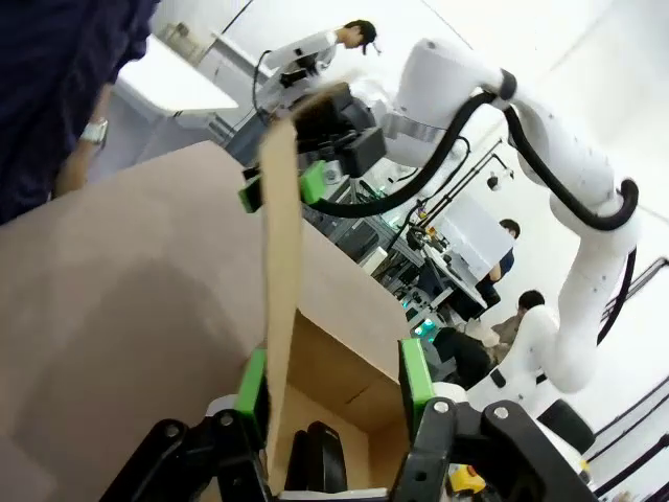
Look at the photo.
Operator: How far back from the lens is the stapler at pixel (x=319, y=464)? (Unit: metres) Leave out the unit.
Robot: 0.280
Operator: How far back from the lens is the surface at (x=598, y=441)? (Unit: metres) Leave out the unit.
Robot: 1.831
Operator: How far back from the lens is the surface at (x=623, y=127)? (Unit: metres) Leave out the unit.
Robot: 3.108
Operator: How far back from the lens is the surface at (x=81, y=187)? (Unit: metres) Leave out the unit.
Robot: 0.370
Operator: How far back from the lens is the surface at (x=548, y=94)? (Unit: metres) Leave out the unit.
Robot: 3.199
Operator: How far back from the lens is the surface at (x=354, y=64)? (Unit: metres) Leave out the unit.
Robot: 3.458
